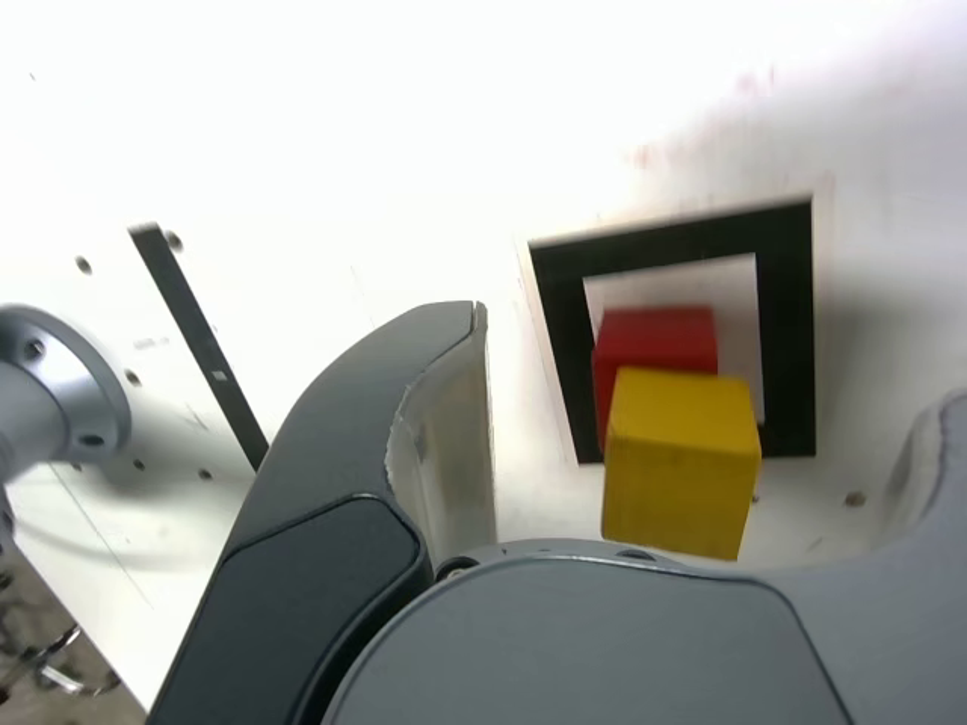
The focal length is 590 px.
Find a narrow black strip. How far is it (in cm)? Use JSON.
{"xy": [148, 237], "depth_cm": 27.9}
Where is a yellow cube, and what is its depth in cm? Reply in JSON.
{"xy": [683, 456], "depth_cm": 16.3}
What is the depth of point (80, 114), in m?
0.26
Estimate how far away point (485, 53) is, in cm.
19.9
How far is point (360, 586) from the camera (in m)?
0.06
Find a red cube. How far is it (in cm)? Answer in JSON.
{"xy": [670, 339], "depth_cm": 20.2}
